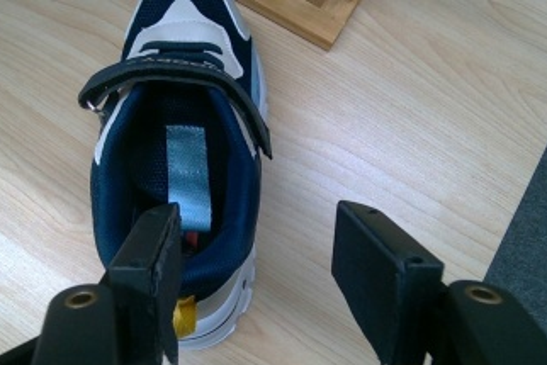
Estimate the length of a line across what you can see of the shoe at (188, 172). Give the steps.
Real size ≈ 7.1 cm
Edge pixels: (93, 181), (260, 166)
Size in the image = √((260 - 93)² + (181 - 166)²) = 168 px
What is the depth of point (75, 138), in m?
0.243
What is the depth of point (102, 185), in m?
0.155
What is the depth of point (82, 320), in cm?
6.2
